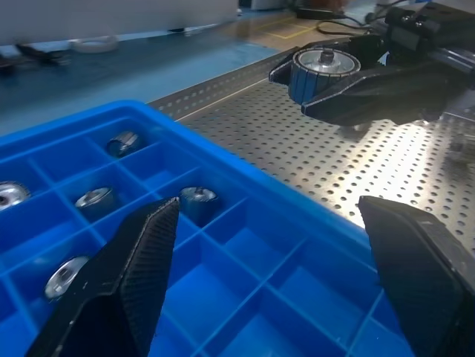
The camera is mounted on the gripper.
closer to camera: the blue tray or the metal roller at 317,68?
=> The metal roller.
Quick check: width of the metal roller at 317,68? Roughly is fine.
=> 4 centimeters.
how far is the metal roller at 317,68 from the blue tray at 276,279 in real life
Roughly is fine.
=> 13 centimeters.
